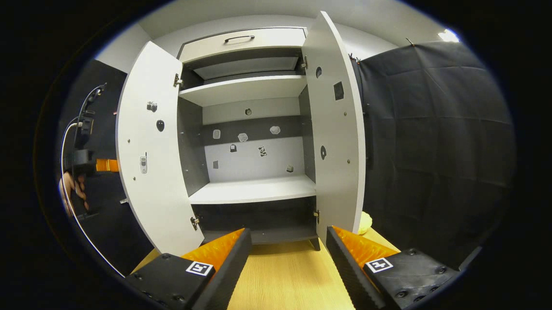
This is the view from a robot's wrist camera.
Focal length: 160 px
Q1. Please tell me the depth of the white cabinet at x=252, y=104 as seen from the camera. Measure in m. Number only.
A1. 0.75

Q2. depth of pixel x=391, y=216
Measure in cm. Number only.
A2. 85

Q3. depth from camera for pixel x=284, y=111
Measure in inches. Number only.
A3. 30

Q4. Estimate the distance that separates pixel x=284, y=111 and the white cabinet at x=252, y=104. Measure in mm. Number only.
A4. 174

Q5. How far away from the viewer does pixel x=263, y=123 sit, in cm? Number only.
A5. 76

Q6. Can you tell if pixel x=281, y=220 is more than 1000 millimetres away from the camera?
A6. No.

